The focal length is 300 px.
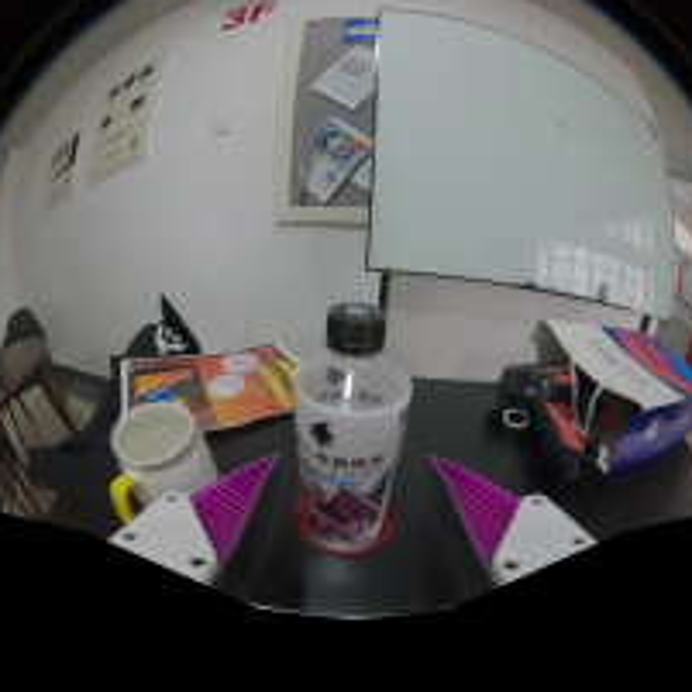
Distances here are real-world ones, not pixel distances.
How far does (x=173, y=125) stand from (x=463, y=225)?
1322mm

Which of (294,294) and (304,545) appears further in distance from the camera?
(294,294)

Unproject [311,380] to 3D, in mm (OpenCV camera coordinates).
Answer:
(-18, 18, 153)

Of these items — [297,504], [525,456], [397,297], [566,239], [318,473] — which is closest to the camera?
[318,473]

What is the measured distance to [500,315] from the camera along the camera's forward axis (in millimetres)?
1119

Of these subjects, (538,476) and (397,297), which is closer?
(538,476)

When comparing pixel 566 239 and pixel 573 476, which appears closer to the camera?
pixel 573 476

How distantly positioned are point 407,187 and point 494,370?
0.917 metres

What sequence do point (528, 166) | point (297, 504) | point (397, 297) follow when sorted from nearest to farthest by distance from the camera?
point (297, 504) < point (528, 166) < point (397, 297)

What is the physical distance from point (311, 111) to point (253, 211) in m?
0.468

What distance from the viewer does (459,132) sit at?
558mm

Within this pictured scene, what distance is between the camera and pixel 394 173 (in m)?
0.617

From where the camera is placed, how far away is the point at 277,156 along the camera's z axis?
3.141ft

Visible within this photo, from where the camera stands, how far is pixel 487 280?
66.3 cm

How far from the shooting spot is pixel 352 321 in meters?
0.140

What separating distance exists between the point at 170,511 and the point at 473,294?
3.924 ft

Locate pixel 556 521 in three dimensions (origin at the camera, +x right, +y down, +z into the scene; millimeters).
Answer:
(73, 62, 71)

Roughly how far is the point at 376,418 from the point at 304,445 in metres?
0.050

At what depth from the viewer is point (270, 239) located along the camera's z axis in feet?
3.668

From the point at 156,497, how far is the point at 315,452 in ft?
0.491

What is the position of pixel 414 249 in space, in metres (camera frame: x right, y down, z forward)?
(0.160, -0.225, 0.666)

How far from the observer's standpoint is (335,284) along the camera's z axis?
1.167 m

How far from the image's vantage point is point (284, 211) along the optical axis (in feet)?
3.434
